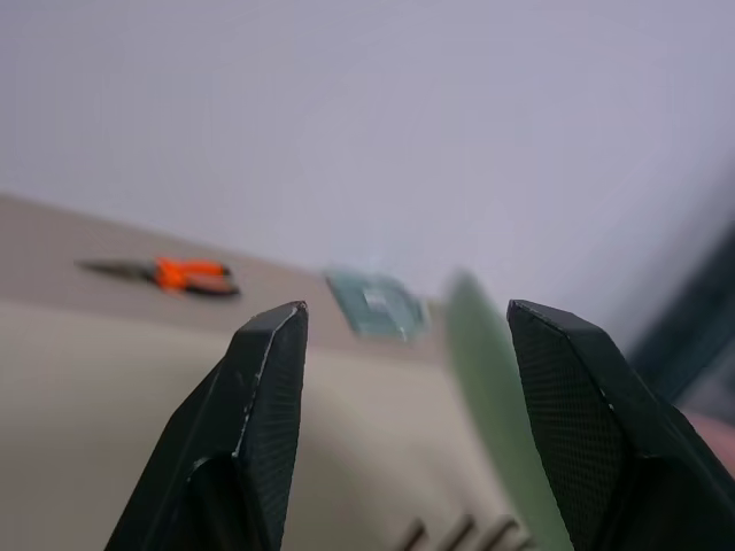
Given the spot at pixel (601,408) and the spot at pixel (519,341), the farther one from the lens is the spot at pixel (519,341).
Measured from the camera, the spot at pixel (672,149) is 33 inches away.
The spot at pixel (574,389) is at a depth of 3 inches.
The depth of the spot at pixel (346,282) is 27 inches.
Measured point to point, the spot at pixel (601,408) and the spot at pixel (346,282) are 25 inches apart.
